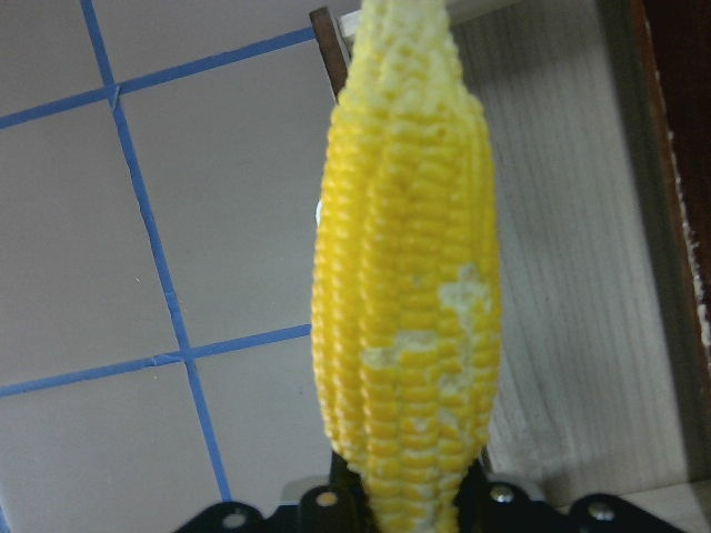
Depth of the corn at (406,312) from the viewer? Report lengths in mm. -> 114 millimetres
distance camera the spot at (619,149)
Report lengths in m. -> 0.274 metres
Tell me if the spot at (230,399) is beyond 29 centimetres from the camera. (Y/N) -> Y
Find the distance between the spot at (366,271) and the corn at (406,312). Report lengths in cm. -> 1.3 centimetres
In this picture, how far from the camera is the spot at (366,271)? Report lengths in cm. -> 11.5 centimetres
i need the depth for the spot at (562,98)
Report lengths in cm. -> 27.7 centimetres
